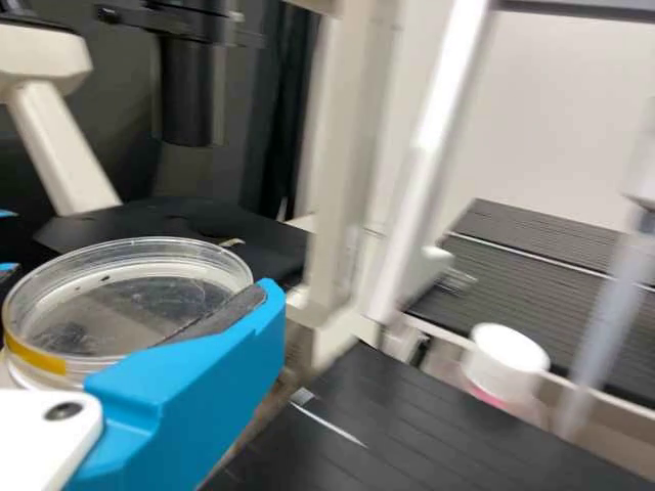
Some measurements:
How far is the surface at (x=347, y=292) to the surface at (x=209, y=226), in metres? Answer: ~0.145 m
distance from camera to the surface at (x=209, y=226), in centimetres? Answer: It's 40.5 cm away.
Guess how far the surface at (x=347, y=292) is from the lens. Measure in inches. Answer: It's 13.3 in away.
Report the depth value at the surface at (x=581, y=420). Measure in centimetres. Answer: Looks like 29.6 cm.
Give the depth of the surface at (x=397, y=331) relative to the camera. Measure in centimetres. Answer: The surface at (x=397, y=331) sits about 35.7 cm away.
